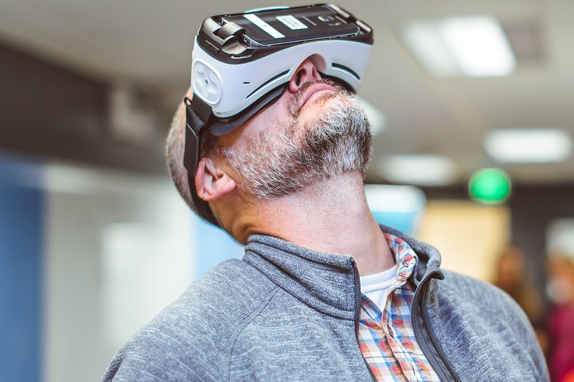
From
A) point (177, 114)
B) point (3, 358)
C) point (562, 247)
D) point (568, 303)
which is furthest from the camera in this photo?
point (562, 247)

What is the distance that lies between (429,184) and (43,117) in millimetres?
6698

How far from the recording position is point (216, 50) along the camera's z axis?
2.91 ft

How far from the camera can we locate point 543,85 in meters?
3.26

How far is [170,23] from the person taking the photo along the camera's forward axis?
6.93ft

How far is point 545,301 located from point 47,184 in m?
7.38

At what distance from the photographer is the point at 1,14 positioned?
1.88m

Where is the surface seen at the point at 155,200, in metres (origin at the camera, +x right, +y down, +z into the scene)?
(-0.80, 0.06, 3.17)

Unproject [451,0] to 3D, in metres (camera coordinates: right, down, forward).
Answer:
(0.65, -0.75, 2.05)

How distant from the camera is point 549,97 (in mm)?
3514

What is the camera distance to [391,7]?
2.12 metres

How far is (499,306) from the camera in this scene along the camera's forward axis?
41.2 inches

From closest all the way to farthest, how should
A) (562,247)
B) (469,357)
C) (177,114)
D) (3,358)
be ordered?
(469,357)
(177,114)
(3,358)
(562,247)

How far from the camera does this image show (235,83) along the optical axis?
0.88 meters

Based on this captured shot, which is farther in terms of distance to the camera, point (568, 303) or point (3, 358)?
point (568, 303)

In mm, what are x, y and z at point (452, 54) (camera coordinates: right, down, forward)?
(859, -711, 2719)

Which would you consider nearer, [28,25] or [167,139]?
[167,139]

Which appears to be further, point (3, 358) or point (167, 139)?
point (3, 358)

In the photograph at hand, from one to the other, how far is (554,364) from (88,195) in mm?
3072

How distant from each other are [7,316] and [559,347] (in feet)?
10.7

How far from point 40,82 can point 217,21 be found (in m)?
1.60

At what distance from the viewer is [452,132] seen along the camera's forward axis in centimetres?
464

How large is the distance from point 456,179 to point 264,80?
7.16 m
